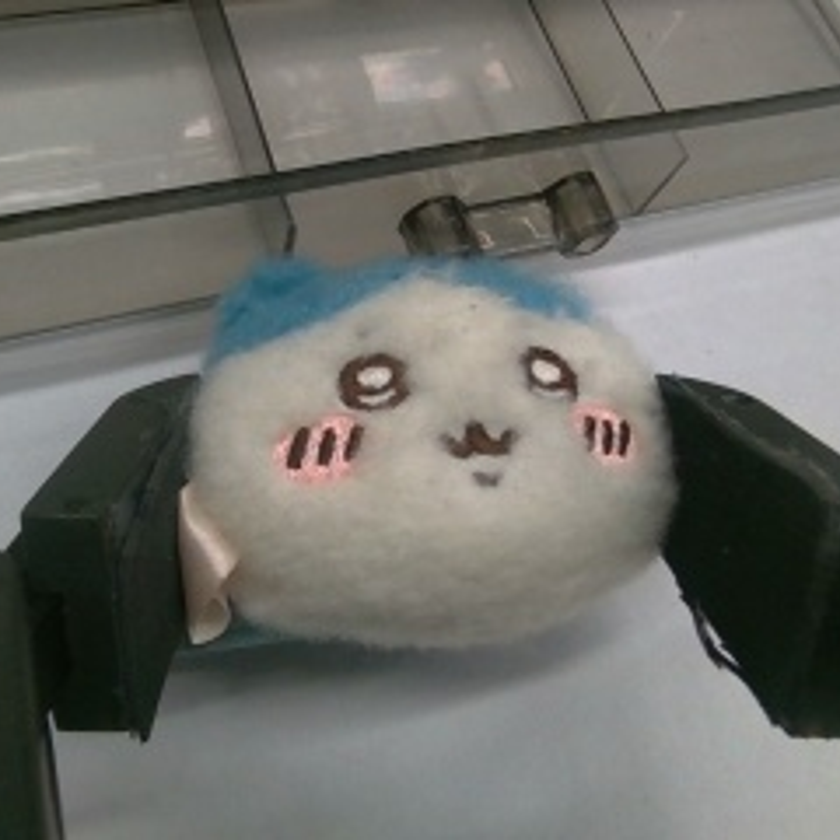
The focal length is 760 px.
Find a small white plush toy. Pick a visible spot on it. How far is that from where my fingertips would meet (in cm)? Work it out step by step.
Where the fingertips would meet: at (418, 433), depth ~ 11.2 cm
Small white plush toy: at (428, 495), depth ~ 7.1 cm
Forward = object depth - fingertip depth = 7.1 - 11.2 = -4.1 cm
Right of the fingertips ~ -0.3 cm
Down from the fingertips ~ 0.5 cm
Straight-line distance = sqrt(forward**2 + right**2 + down**2) = sqrt((-4.1)**2 + (-0.3)**2 + 0.5**2) = 4.1 cm
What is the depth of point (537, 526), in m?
0.073
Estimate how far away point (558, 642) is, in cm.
11.4
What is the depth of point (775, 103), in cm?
12.4
